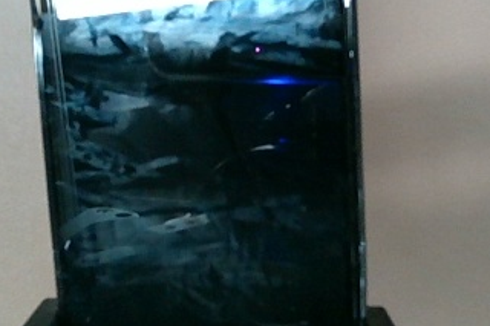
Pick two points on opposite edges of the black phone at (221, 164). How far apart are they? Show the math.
Physical size ≈ 6.9 cm
Edge pixels: (48, 172), (359, 159)
Size in the image = √((359 - 48)² + (172 - 159)²) = 311 px
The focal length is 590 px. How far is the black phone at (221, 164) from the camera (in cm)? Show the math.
Distance = focal length · physical size / size in the image = 590 · 6.9 / 311 = 13.1 cm
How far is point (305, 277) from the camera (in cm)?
13.0
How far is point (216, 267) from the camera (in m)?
0.13
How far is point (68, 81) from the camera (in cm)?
12.9
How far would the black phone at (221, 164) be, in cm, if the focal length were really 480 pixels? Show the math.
Distance = focal length · physical size / size in the image = 480 · 6.9 / 311 = 10.6 cm
